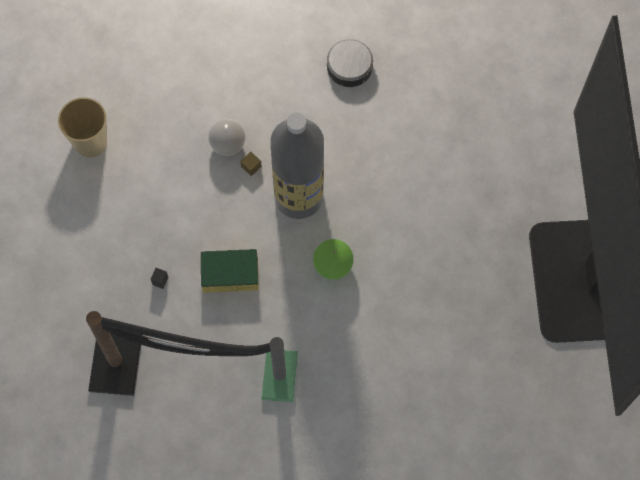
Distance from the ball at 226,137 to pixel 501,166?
1.6 feet

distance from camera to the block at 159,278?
7.7 feet

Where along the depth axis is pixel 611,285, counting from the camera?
7.1 feet

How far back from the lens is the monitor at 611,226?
7.0 feet

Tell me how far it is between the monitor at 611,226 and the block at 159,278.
2.5 feet

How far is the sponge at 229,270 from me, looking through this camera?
7.7 feet

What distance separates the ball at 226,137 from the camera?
7.9 feet

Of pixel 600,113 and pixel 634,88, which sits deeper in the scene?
pixel 634,88

